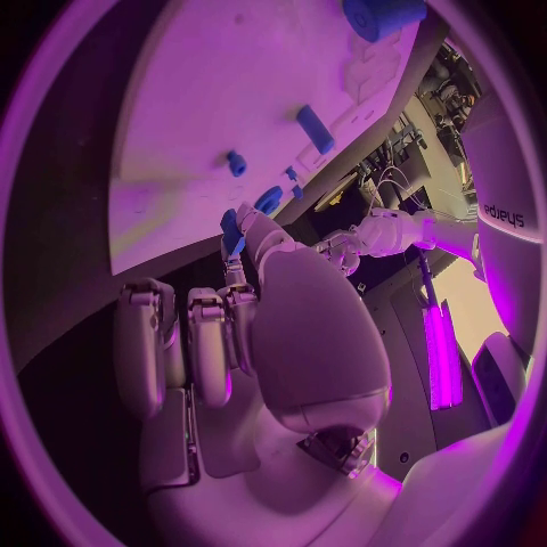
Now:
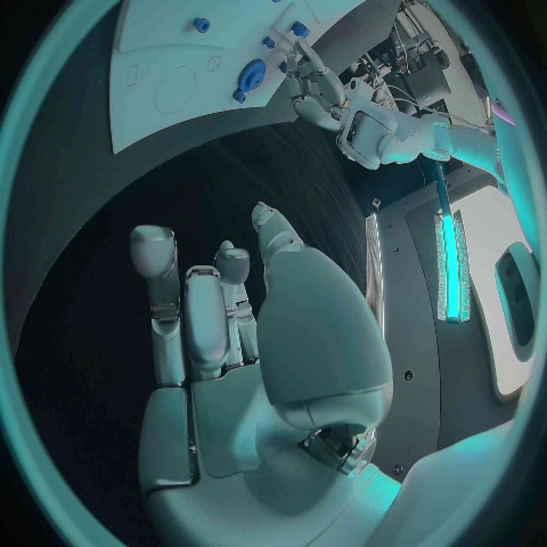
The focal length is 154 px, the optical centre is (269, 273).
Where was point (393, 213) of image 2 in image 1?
[378, 296]
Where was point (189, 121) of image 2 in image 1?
[200, 241]
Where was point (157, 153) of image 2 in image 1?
[162, 268]
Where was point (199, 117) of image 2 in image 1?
[210, 237]
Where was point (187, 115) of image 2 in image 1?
[199, 238]
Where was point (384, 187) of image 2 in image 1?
[369, 272]
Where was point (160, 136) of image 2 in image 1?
[167, 256]
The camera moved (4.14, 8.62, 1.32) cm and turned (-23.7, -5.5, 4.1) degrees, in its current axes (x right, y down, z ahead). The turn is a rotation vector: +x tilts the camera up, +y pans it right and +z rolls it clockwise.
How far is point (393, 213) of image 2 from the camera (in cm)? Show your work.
Match in image 1: (378, 296)
Lens distortion: too large to triangulate
Estimated depth ~ 226.8 cm
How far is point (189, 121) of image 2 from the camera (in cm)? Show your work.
Match in image 1: (200, 241)
Lens distortion: too large to triangulate
Estimated depth ~ 19.9 cm
